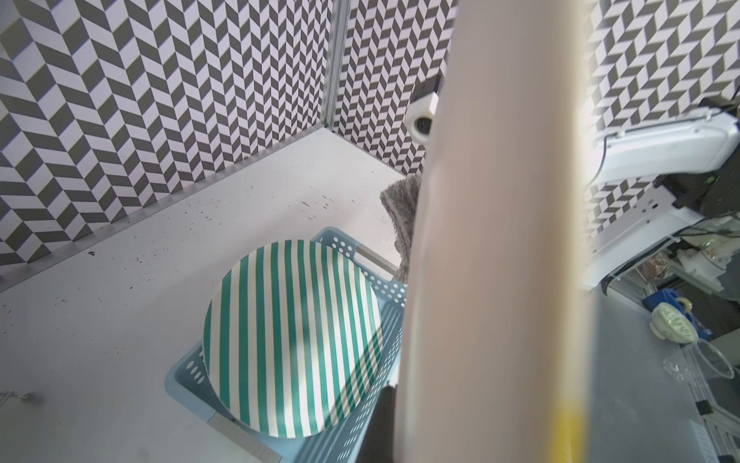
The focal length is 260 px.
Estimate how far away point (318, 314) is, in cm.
37.9
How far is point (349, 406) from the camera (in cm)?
36.1
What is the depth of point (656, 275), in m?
0.803
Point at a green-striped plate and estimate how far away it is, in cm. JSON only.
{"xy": [291, 337], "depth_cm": 34.8}
